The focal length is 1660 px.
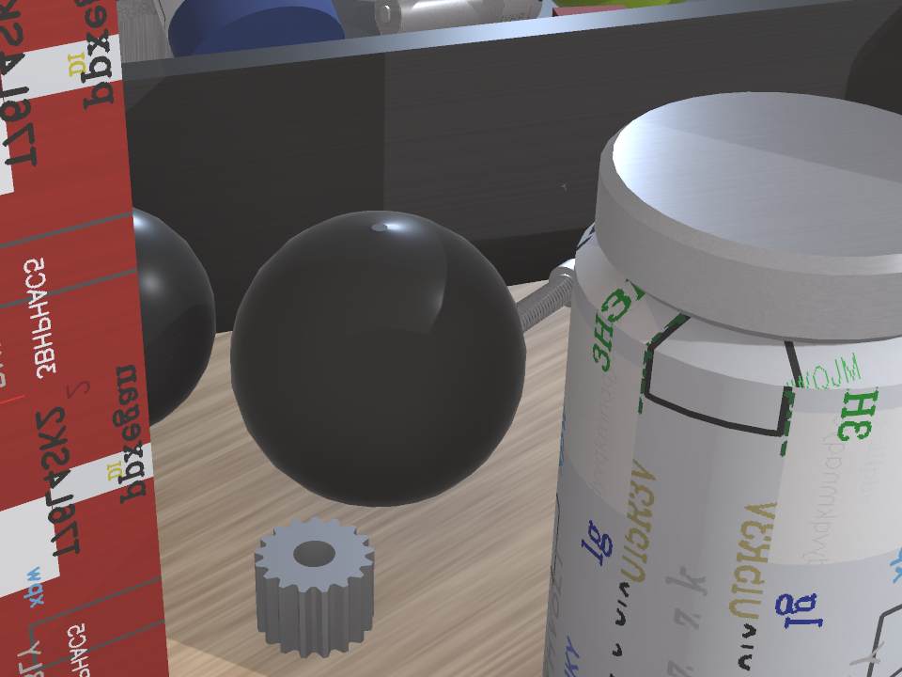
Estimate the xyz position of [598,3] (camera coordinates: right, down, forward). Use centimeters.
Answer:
(5.4, -12.2, 60.3)

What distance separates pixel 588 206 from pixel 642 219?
0.705ft

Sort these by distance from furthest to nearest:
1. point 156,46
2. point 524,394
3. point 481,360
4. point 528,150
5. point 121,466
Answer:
point 156,46 → point 528,150 → point 524,394 → point 481,360 → point 121,466

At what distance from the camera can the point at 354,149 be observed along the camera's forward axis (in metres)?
0.433

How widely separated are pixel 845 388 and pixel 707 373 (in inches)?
0.81

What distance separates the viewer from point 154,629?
0.934 ft

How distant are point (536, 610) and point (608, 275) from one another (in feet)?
0.355

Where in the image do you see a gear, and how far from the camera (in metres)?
[314, 587], 0.331 metres

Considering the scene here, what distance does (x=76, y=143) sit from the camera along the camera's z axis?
9.21 inches

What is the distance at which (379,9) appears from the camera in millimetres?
605

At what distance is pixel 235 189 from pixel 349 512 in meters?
0.096

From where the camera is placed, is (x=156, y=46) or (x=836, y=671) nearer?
(x=836, y=671)

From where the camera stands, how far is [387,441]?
34.6 cm

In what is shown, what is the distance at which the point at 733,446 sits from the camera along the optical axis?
257 mm

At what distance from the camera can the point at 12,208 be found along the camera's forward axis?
23.3 cm

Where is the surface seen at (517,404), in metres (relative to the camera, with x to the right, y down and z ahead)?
(0.015, 0.015, 0.368)

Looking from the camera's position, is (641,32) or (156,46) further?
(156,46)

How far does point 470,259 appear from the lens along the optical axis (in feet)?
1.181
